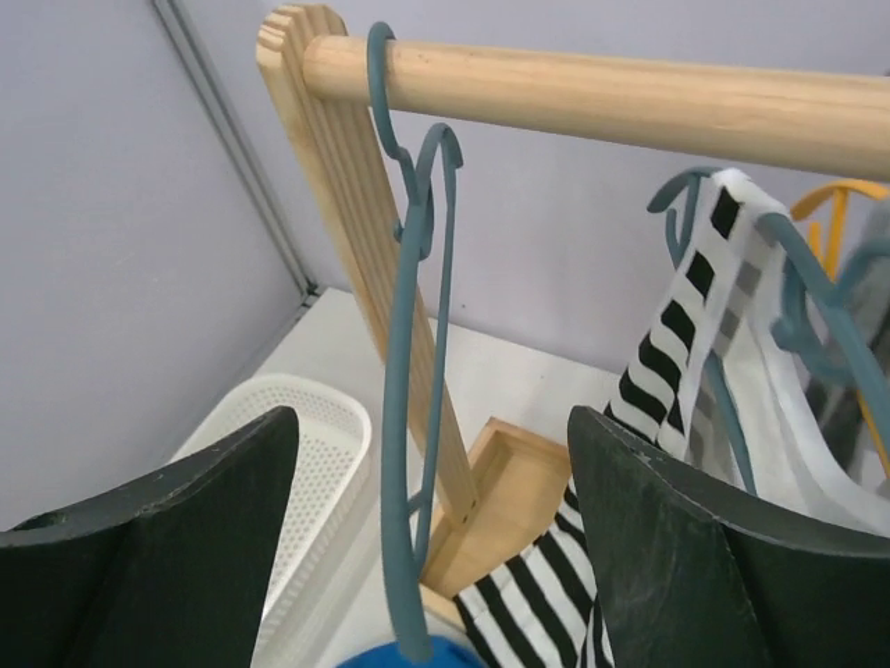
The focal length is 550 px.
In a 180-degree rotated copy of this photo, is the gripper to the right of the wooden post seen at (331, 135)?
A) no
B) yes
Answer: A)
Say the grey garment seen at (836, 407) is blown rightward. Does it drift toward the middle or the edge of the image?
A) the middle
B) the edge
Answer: B)
